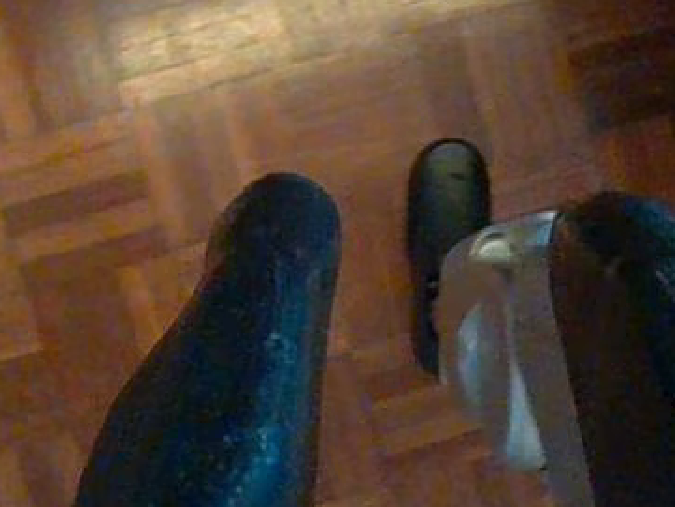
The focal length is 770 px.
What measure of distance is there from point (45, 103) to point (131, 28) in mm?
97

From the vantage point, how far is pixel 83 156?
25.58 inches

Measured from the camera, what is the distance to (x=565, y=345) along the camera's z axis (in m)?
0.10

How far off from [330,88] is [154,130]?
15.3 centimetres

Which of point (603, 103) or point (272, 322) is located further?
point (603, 103)

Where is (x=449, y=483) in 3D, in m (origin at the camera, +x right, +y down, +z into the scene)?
(0.099, 0.202, 0.678)

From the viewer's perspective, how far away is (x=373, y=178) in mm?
642

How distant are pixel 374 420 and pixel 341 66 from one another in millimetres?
308

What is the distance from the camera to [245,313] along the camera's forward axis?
0.07 meters

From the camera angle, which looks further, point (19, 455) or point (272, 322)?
point (19, 455)

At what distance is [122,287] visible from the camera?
663 mm

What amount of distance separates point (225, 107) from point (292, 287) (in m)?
0.58

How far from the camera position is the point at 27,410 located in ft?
2.23

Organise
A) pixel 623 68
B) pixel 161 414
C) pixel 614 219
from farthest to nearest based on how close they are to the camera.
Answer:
pixel 623 68 > pixel 614 219 > pixel 161 414

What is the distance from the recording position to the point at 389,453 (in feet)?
2.22

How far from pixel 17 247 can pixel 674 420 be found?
671 mm

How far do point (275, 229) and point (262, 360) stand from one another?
22 millimetres

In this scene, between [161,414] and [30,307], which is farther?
[30,307]

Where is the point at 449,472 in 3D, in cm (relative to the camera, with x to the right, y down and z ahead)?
(9.9, 19.2, 67.6)

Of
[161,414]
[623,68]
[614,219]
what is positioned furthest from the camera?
[623,68]

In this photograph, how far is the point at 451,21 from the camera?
619mm

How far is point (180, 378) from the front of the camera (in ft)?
0.21

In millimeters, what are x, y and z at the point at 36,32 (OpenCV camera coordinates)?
(-254, -186, 637)
